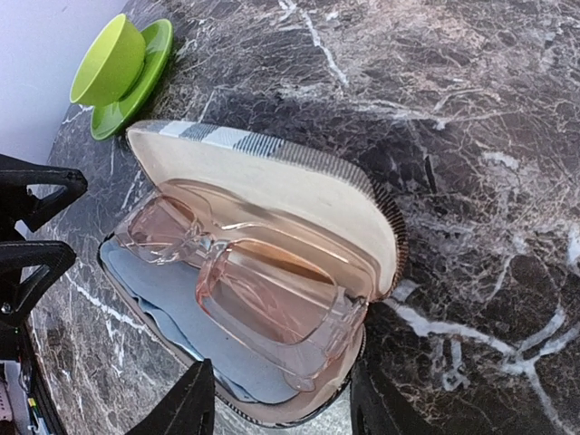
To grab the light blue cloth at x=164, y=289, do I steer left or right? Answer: Left
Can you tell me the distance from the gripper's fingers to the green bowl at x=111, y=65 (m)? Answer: 0.298m
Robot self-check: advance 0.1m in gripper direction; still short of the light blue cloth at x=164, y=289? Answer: No
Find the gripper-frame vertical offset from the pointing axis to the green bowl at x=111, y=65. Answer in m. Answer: Up: 0.115m
